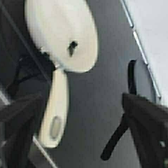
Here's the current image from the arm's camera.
what is distance between the pale handle at [54, 112] and the spot at [24, 15]
Use centimetres. Answer: around 17 cm
From this vantage point, how far off is the pale handle at [54, 112], in centimetres? Answer: around 28 cm
What depth would a depth sensor at the camera report for the spot at [62, 86], in centimetres? Answer: around 31 cm
What depth does the camera see the spot at [63, 85] at, in centimetres? Answer: around 31 cm
Tell me how far it is between the spot at [6, 13] and the spot at [63, 85]. Use centimetres. Answer: around 13 cm
